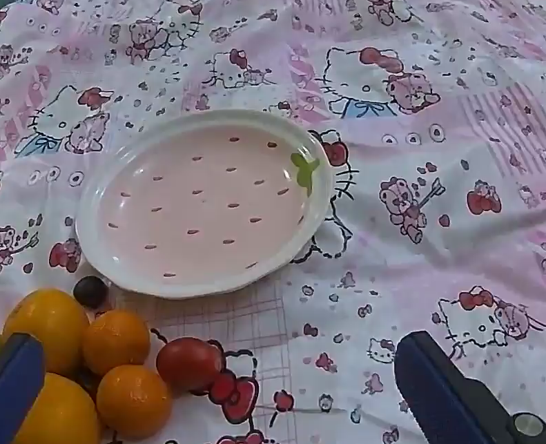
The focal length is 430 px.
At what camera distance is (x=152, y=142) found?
0.373 metres

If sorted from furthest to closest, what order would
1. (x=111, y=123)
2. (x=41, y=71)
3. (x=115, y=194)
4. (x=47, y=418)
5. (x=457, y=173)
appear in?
(x=41, y=71), (x=111, y=123), (x=115, y=194), (x=457, y=173), (x=47, y=418)

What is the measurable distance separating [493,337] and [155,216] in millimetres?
266

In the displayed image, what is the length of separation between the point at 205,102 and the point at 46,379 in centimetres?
31.1

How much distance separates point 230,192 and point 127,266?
105mm

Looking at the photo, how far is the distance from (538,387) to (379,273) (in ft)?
0.438

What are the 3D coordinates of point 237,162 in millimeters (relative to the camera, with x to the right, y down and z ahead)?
(-30, -52, 368)

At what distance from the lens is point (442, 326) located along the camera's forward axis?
24.5 centimetres

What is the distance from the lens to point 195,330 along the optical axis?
26.5 cm

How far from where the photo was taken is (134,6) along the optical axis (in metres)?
0.539

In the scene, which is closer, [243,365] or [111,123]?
[243,365]

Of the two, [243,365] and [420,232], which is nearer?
[243,365]

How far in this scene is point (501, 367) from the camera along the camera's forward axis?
0.215 metres

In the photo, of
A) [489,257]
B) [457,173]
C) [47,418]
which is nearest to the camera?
[47,418]

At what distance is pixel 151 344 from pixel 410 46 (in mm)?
416

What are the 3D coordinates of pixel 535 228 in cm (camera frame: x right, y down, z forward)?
(19.9, 0.6, 27.6)

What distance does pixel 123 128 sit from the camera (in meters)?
0.402

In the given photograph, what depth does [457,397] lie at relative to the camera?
8.0 cm

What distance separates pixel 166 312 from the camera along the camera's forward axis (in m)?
0.274

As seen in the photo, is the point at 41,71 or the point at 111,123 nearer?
the point at 111,123

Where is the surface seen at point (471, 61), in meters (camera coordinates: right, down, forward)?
(0.205, -0.159, 0.376)

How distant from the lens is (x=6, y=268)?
11.59 inches

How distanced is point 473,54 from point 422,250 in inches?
9.20
